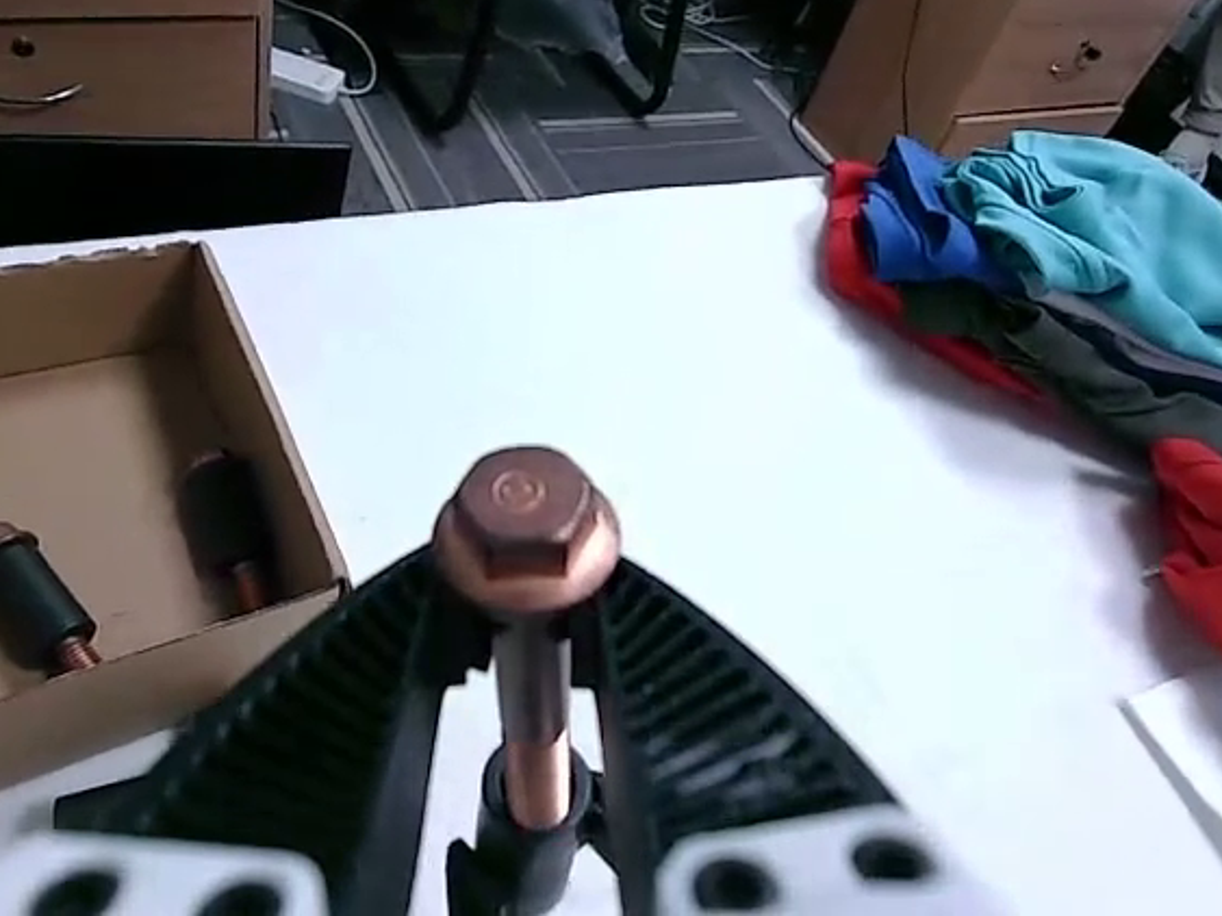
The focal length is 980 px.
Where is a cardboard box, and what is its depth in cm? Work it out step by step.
Pixel: (51, 396)
Edge pixels: (49, 263), (116, 743)
Size in the image = sqrt((116 - 49)^2 + (743 - 263)^2) = 485 px
Physical size ≈ 15.9 cm
Depth = focal length * physical size / size in the image = 980 * 15.9 / 485 = 32.1 cm
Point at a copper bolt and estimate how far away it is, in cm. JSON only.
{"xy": [528, 541], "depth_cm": 11.3}
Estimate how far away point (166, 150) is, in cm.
95.9
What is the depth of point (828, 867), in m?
0.08
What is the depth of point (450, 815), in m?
0.29
